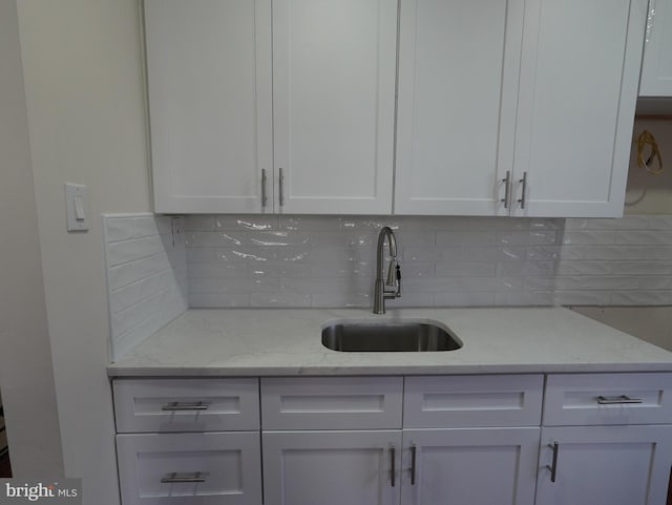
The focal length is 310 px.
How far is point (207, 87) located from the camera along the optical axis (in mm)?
1125

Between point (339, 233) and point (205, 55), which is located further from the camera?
point (339, 233)

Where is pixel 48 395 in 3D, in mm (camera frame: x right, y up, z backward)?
(-675, -336, -735)

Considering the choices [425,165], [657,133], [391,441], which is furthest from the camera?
[657,133]

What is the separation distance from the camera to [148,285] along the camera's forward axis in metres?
1.16

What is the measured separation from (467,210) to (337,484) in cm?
107

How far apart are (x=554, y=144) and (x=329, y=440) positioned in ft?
4.40

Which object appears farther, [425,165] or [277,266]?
[277,266]

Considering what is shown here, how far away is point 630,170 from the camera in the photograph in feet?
5.02

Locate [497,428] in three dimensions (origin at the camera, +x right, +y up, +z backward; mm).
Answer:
(522, -572, -1014)

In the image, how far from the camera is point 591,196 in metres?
1.23

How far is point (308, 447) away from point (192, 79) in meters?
1.32

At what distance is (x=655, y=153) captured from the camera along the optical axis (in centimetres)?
150

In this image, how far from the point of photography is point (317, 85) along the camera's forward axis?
44.7 inches

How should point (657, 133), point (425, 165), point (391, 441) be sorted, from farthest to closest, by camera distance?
point (657, 133), point (425, 165), point (391, 441)

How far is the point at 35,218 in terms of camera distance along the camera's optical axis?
69 centimetres

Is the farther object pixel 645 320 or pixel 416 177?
pixel 645 320

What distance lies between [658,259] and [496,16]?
1435mm

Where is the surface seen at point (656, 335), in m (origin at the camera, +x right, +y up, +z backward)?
(1.66, -0.43, -1.62)

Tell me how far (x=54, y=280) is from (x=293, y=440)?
790 mm

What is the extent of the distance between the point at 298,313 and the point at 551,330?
1.06 m

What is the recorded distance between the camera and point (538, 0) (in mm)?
1119

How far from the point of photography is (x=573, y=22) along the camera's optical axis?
114 cm
